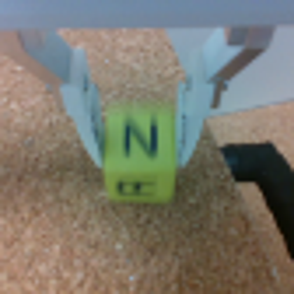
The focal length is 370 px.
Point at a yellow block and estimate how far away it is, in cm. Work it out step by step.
Pixel: (141, 162)
Edges: (140, 106), (140, 201)
Apparent size = 201 − 106 = 95 px
Actual size ≈ 4.9 cm
Distance from the camera = focal length × actual size / apparent size = 370 × 4.9 / 95 = 19.1 cm
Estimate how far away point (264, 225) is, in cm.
83.1
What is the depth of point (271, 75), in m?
0.77
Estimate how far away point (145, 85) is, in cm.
25.2
